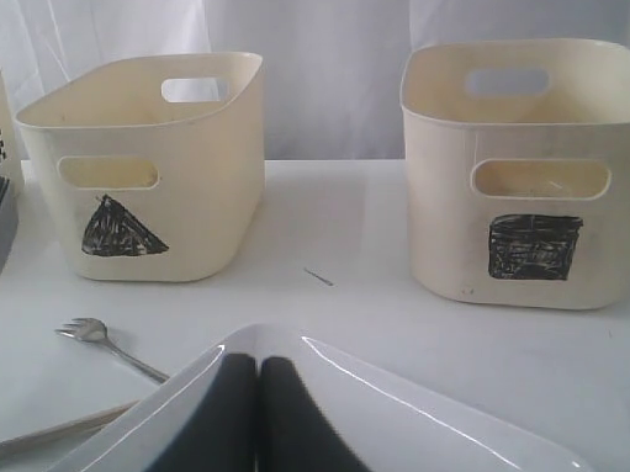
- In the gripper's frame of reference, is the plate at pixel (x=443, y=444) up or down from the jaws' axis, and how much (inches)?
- down: 6.2 in
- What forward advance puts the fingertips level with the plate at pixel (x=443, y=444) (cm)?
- 17.7 cm
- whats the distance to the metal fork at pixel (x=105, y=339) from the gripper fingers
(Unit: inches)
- 15.2 in
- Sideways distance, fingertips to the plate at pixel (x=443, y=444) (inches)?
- right: 4.2 in
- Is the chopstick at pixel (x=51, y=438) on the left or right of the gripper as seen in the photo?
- left
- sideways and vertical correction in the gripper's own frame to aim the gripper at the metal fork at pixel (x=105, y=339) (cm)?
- left: 11.6 cm; down: 17.5 cm
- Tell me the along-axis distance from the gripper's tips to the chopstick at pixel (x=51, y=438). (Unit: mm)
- 221 mm
